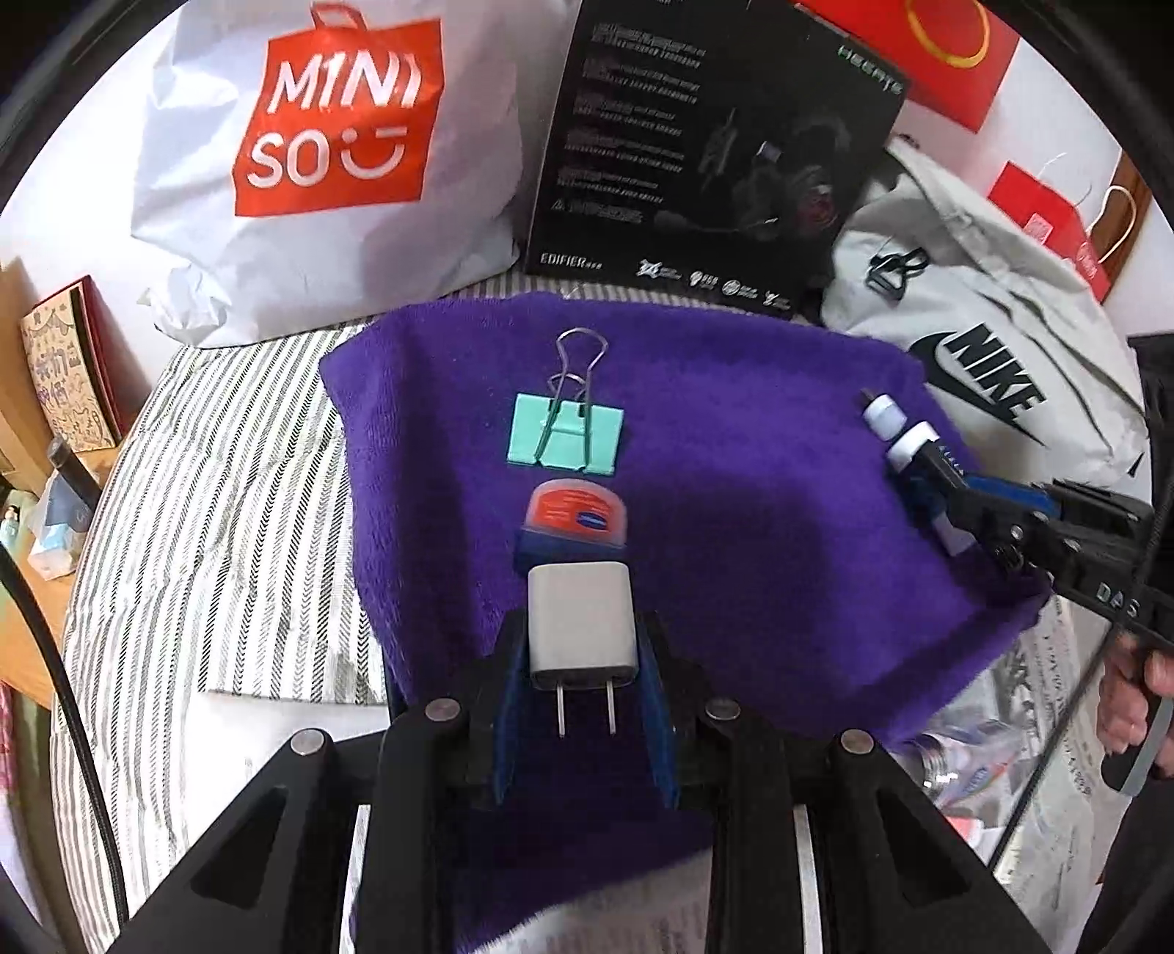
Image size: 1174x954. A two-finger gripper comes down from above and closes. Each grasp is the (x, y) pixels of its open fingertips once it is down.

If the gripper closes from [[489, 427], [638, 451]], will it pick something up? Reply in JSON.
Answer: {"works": true}

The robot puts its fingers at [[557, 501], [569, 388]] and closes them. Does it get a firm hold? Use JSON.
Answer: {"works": false, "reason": "blocked"}

